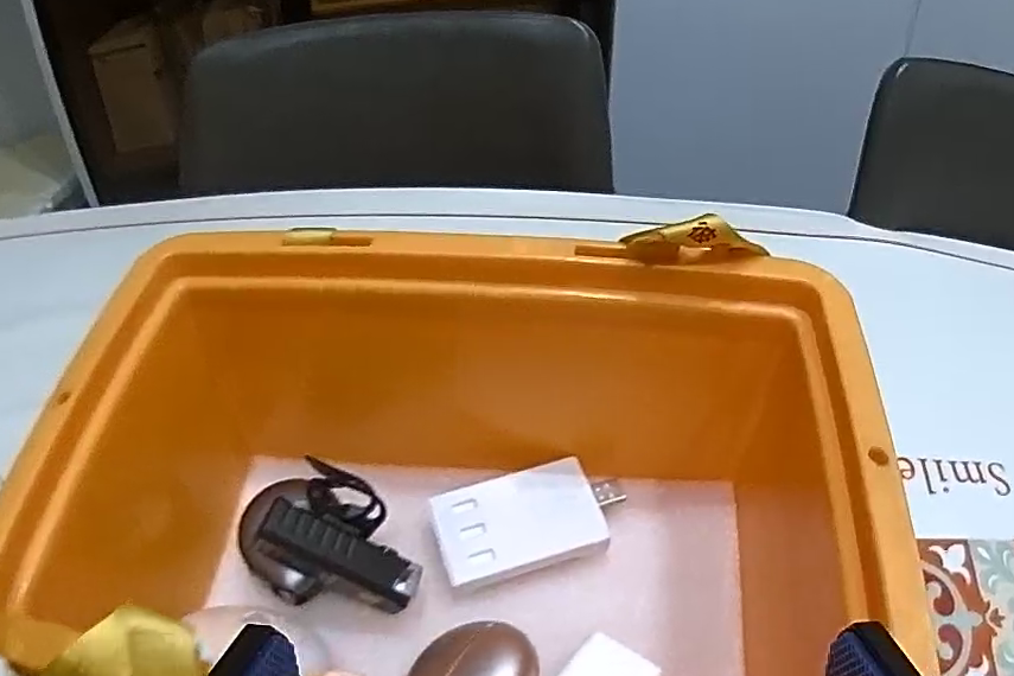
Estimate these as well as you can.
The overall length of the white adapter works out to 7.5 centimeters.
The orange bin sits 21.4 centimeters from the camera.
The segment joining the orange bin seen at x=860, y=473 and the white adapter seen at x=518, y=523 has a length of 16.3 centimeters.
